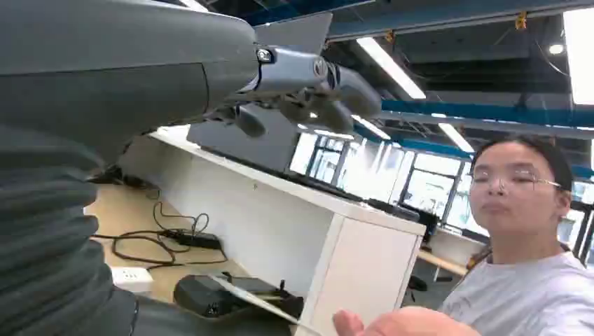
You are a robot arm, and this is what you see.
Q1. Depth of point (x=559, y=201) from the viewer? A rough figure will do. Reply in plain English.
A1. The scene depth at point (x=559, y=201) is 515 millimetres.

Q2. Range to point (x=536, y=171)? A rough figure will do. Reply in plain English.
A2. In this image, the depth of point (x=536, y=171) is roughly 515 millimetres.

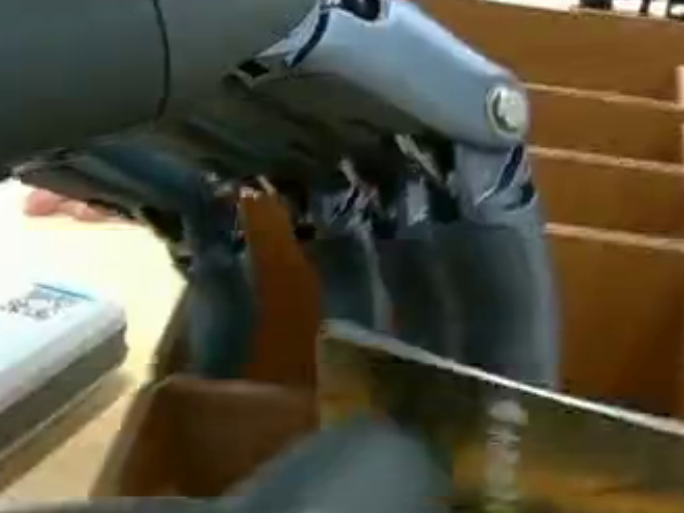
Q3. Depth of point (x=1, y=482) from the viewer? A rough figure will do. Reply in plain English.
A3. The scene depth at point (x=1, y=482) is 244 millimetres.

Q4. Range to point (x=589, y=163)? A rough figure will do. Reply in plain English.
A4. In this image, the depth of point (x=589, y=163) is roughly 199 millimetres.

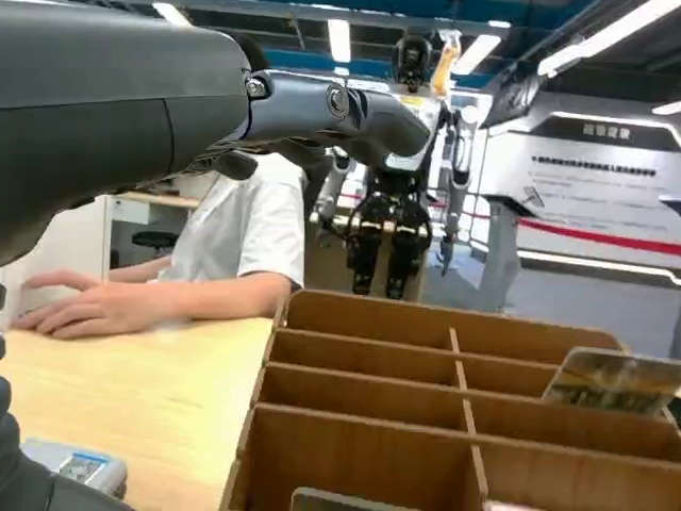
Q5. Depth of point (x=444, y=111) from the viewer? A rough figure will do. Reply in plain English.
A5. The scene depth at point (x=444, y=111) is 1816 millimetres.

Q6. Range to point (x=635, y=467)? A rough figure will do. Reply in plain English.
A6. In this image, the depth of point (x=635, y=467) is roughly 184 millimetres.

